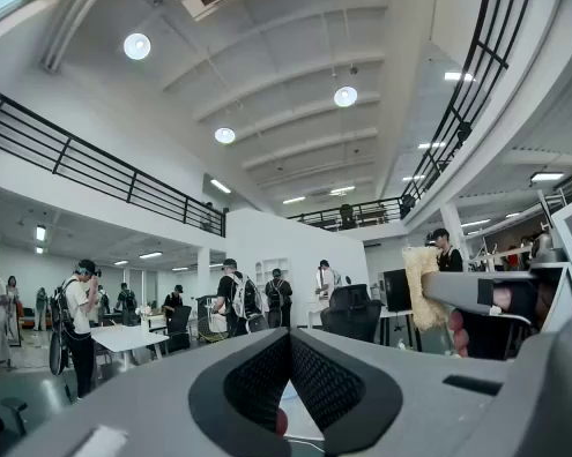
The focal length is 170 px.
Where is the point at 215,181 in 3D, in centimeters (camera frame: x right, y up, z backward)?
(-231.3, 156.2, -547.3)

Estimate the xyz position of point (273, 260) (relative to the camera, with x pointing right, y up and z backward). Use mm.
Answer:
(-329, -813, -4387)

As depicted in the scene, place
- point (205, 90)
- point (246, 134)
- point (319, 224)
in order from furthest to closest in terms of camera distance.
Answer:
1. point (319, 224)
2. point (246, 134)
3. point (205, 90)

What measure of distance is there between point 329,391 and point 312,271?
13.708ft

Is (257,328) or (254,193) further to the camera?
(254,193)

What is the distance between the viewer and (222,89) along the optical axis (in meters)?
3.717

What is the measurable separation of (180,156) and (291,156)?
11.830 ft

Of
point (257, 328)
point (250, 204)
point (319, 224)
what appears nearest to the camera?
point (257, 328)

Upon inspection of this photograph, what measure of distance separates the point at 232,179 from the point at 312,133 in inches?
122.00

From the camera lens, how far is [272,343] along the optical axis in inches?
3.29

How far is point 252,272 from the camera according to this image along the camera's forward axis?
174.33 inches

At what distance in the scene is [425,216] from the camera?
3.587 m

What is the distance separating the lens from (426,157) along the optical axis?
3.308m

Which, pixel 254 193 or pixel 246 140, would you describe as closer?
pixel 246 140

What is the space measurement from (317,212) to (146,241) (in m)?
5.173

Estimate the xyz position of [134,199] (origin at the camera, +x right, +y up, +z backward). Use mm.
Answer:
(-2988, 636, -2825)

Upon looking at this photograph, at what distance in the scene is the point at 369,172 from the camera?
6.583 m

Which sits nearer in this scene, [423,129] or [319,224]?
[423,129]

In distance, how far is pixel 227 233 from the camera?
5001 millimetres

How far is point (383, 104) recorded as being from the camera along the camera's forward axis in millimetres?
4139

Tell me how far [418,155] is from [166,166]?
23.333 feet

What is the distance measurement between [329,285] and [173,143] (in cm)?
526.2

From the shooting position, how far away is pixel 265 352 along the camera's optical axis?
7.7 cm
